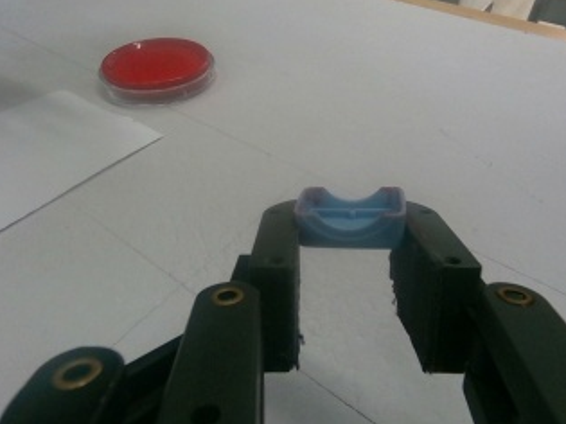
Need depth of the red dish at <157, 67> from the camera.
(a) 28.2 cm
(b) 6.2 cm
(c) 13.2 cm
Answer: a
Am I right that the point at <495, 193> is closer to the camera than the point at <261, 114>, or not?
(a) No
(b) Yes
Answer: b
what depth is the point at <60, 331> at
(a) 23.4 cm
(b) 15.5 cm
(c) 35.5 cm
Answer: b
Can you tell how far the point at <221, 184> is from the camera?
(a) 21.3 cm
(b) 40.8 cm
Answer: a
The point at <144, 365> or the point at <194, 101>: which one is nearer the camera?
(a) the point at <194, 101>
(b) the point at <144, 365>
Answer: b
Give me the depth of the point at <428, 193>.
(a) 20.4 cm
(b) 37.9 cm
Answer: a
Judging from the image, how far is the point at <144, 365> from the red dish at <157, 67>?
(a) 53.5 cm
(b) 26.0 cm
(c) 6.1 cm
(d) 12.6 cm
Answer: b
